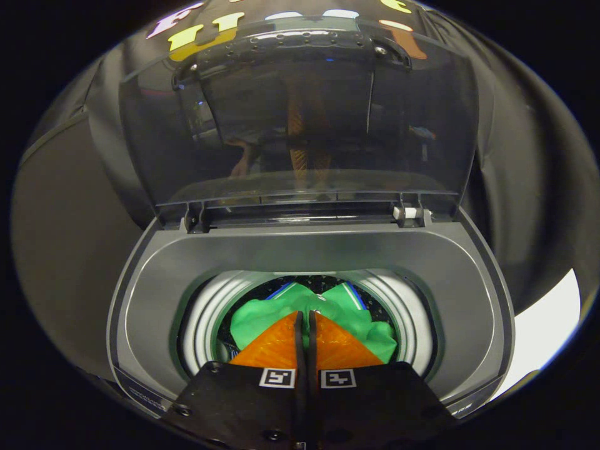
the washer at x=455, y=281 distance from viewpoint - 152 millimeters
camera depth of the lid at x=299, y=119 - 144 millimeters
real distance the surface at x=259, y=225 to the lid at x=299, y=119 - 122 millimeters
Euclidean distance the surface at x=279, y=138 to the washer at x=455, y=281 - 226 millimeters
